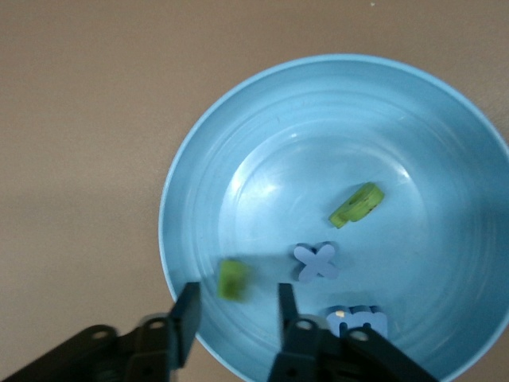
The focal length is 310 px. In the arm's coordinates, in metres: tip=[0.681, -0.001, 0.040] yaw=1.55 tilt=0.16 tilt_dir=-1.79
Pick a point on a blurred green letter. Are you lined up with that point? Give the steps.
Blurred green letter: at (232, 280)
Where the gripper would land: (249, 286)
Gap right in the image ≈ -0.010 m
Gap up in the image ≈ 0.007 m
Image right, in the arm's axes = (cos(yaw), sin(yaw)) = (cos(1.55), sin(1.55)) = (0.021, 1.000)
Image up, in the arm's axes = (-sin(yaw), cos(yaw)) = (-1.000, 0.021)
Move = gap right × image right + gap up × image up = -0.010 × (0.021, 1.000) + 0.007 × (-1.000, 0.021) = (-0.007, -0.010) m
Target = tip + move = (0.681, -0.001) + (-0.007, -0.010) = (0.674, -0.011) m
Distance to move = √((-0.007)² + (-0.010)²) = 0.012 m
Lined up (within 0.02 m)? 0.012 < 0.02, so yes
